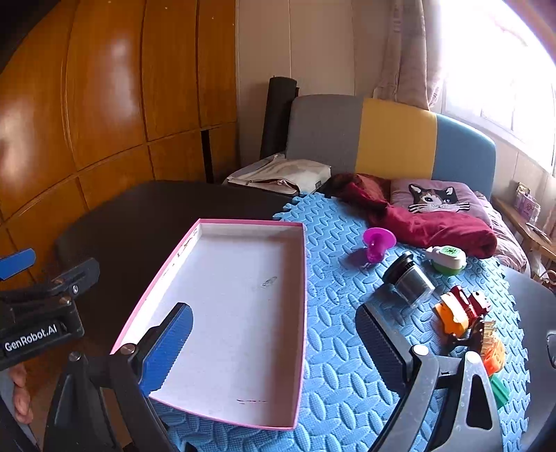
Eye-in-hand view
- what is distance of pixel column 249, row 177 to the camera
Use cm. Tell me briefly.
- 75.9 cm.
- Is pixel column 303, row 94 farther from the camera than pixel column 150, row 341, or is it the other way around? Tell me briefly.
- Pixel column 303, row 94 is deeper.
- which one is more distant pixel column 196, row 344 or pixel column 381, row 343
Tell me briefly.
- Probably pixel column 196, row 344.
